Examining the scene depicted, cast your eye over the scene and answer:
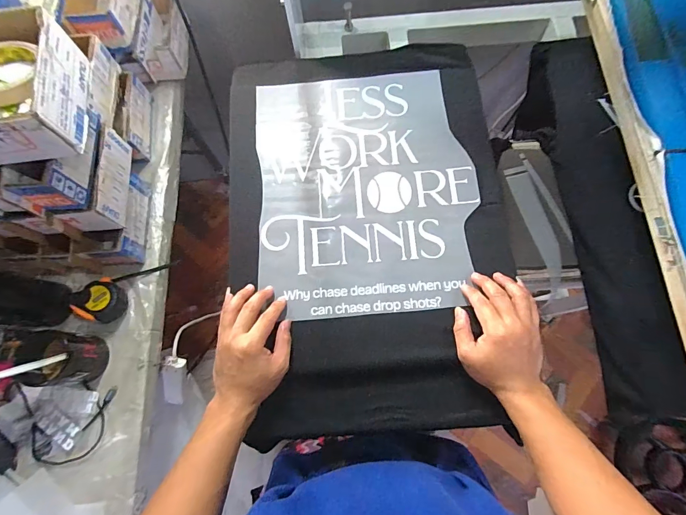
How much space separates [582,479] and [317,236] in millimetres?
406

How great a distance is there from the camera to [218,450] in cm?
39.8

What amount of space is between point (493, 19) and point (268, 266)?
747mm

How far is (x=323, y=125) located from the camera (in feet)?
1.892

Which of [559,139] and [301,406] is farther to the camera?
[559,139]

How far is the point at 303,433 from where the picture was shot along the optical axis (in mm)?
483

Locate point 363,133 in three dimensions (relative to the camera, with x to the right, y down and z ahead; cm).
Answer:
(3.2, -19.5, 57.0)

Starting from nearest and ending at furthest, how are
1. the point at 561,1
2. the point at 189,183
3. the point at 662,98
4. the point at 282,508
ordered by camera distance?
the point at 282,508 → the point at 662,98 → the point at 561,1 → the point at 189,183

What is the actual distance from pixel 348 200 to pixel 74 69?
0.393 meters

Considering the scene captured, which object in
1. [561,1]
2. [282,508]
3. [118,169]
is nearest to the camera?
[282,508]

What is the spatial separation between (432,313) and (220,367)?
0.927 feet

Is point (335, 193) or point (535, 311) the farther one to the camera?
point (335, 193)

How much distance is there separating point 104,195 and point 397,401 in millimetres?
526

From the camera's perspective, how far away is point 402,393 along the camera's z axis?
486mm

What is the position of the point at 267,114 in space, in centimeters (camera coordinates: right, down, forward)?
(-12.1, -23.2, 58.5)

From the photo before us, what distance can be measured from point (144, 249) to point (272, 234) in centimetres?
30.1

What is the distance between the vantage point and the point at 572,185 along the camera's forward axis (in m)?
0.615

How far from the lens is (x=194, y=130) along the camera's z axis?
41.98 inches

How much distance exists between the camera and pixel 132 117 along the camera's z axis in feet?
2.249

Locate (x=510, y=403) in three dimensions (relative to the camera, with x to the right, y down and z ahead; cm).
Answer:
(19.4, 16.9, 41.9)

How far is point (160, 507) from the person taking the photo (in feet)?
1.153

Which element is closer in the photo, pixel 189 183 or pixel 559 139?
pixel 559 139

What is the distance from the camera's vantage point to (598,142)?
1.880 ft
